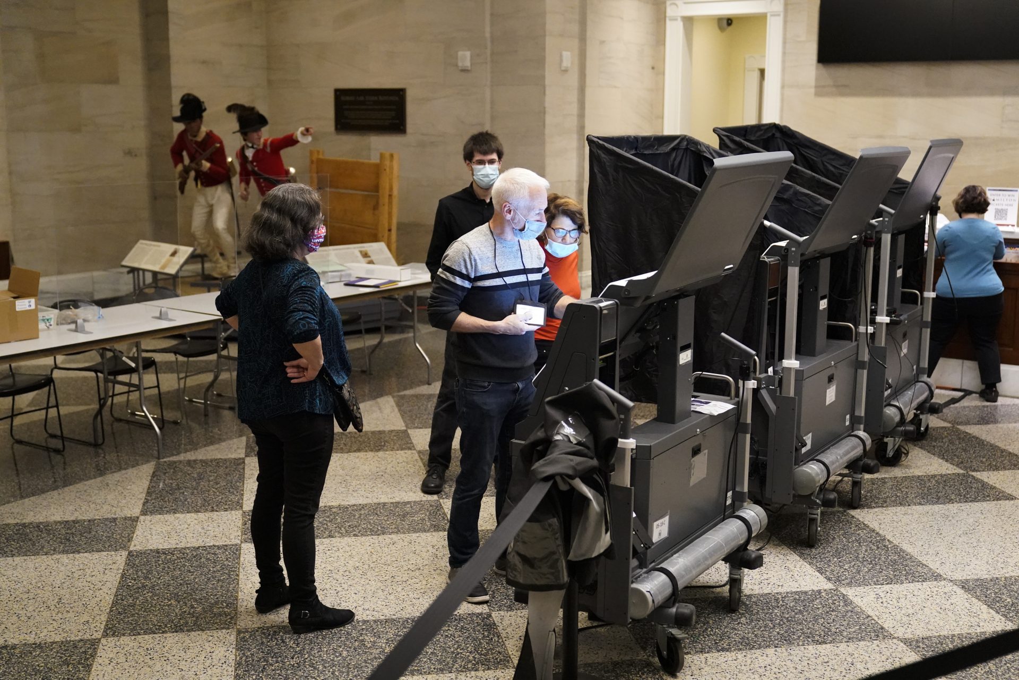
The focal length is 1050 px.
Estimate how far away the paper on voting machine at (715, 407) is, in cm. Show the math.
Edge pixels: (691, 401), (734, 407)
Real span ≈ 15.6 cm
Span in the image = sqrt((734 - 691)^2 + (407 - 401)^2) = 43 px
Distance = focal length * real span / span in the image = 1050 * 15.6 / 43 = 380.9 cm
